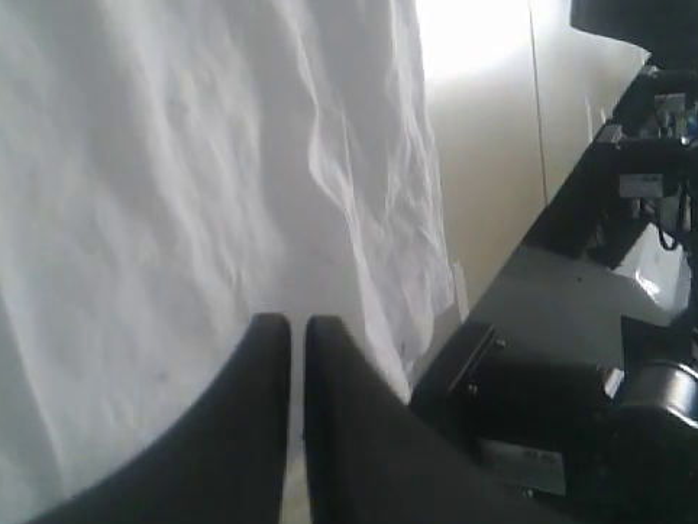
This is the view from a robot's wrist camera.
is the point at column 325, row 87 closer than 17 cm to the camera No
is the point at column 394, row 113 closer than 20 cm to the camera No
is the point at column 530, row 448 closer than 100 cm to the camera Yes
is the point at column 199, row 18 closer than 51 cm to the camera Yes
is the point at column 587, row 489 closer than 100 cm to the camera Yes
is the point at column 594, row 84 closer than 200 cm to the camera Yes
